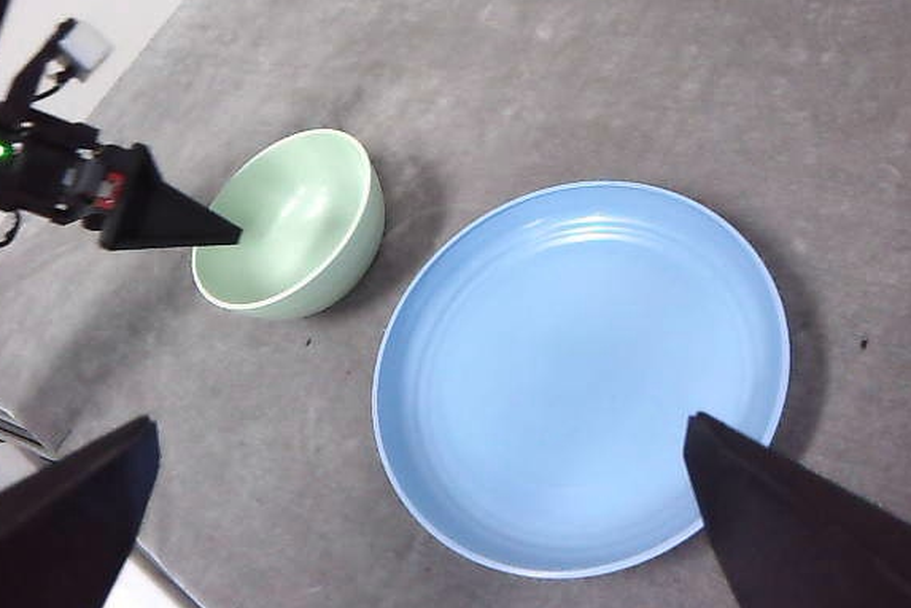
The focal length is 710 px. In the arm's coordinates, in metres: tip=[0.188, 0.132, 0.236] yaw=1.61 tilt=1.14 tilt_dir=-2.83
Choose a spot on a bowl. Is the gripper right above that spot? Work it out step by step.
Bowl: at (291, 225)
Where the gripper would land: below the image
Gap right in the image ~ -0.217 m
Gap up in the image ~ 0.301 m
Image right, in the arm's axes = (cos(yaw), sin(yaw)) = (cos(1.61), sin(1.61)) = (-0.039, 0.999)
Image up, in the arm's axes = (-sin(yaw), cos(yaw)) = (-0.999, -0.039)
Move = gap right * image right + gap up * image up = -0.217 * (-0.039, 0.999) + 0.301 * (-0.999, -0.039) = (-0.292, -0.229) m
New position = tip + move = (0.188, 0.132) + (-0.292, -0.229) = (-0.104, -0.097) m
Distance to move = sqrt((-0.292)**2 + (-0.229)**2) = 0.371 m
Lined up (within 0.02 m)? 0.371 >= 0.02, so no
